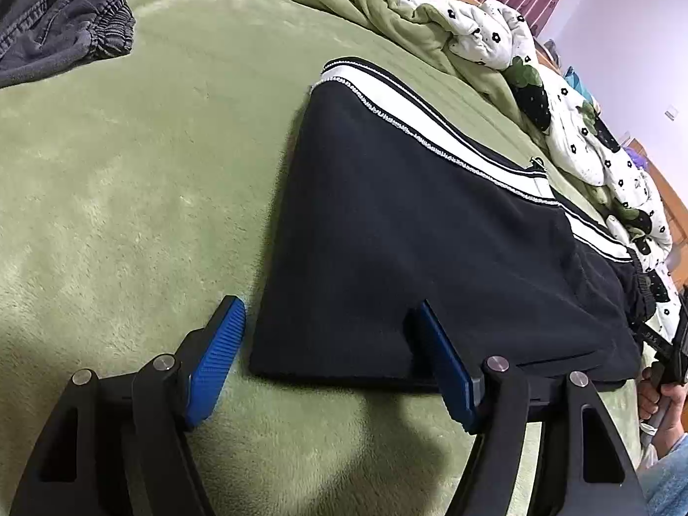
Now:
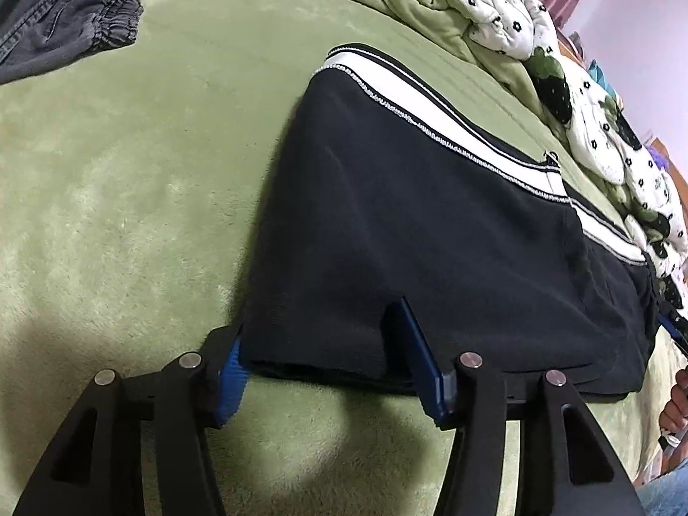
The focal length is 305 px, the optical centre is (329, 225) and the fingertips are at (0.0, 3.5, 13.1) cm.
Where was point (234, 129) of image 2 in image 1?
[238, 142]
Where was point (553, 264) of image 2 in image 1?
[547, 264]
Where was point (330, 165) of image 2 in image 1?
[342, 176]
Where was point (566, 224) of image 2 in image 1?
[557, 226]
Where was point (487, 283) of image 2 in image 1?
[489, 282]
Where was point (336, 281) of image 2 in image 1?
[358, 287]
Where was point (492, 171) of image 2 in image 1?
[485, 179]
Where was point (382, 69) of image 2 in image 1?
[378, 82]
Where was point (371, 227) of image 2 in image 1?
[382, 233]
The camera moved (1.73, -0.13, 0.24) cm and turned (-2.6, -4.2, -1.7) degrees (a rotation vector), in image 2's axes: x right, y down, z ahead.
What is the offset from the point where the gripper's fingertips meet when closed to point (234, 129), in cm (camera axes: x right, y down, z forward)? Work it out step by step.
In image 1: (238, 142)
Lens distortion: too large to triangulate
Depth ~ 16.6 cm
Right of the camera ~ -5.6 cm
Down from the camera ~ -5.6 cm
From the fingertips = (right, down, depth) - fingertips = (-5.6, -5.6, 16.6) - (0.0, 3.5, 13.1) = (-5.6, -9.1, 3.5) cm
Would closing now pinch that exact spot? no
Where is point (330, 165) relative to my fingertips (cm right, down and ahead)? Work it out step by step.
In image 1: (342, 176)
Lens distortion: small
Without the rotation = (342, 176) rotated by (2.6, 4.2, 1.7) degrees = (366, 162)
Parallax in x = 366 - 330 = 36 px
Pixels from centre = 366 - 329 = 37 px
Depth = (focal length * move right - pixels from centre * move ahead) / parallax = (305 * 1.73 - 37 * 0.24) / 36 = (527.65 - 8.88) / 36 = 518.77 / 36 = 14.4 cm
Right of the camera = (x - centre x) * depth / focal length = (330 - 329) * 14.4 / 305 = 0.0 cm
Down from the camera = (y - centre y) * depth / focal length = (165 - 225) * 14.4 / 305 = -2.8 cm
From the fingertips = (right, down, depth) - fingertips = (0.0, -2.8, 14.4) - (0.0, 3.5, 13.1) = (0.0, -6.3, 1.3) cm
Would closing now pinch that exact spot? no
